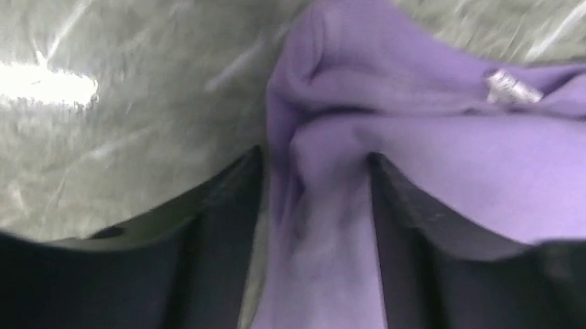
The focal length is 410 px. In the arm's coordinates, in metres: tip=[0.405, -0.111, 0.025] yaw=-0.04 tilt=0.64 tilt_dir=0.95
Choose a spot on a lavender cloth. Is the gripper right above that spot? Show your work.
Lavender cloth: pixel (565, 166)
Where the gripper would land: (311, 155)
Error right in the image ≈ 0.123 m
Error up in the image ≈ -0.022 m
Image right, in the arm's axes = (cos(yaw), sin(yaw)) = (cos(-0.04), sin(-0.04)) = (0.999, -0.040)
Image up, in the arm's axes = (-sin(yaw), cos(yaw)) = (0.040, 0.999)
Move = error right · image right + error up · image up = 0.123 · (0.999, -0.040) + (-0.022) · (0.040, 0.999) = (0.122, -0.027) m
Target = tip + move = (0.405, -0.111) + (0.122, -0.027) = (0.527, -0.138) m
Distance to move = √(0.122² + (-0.027)²) = 0.125 m
Lined up (within 0.02 m)? 0.125 ≥ 0.02, so no
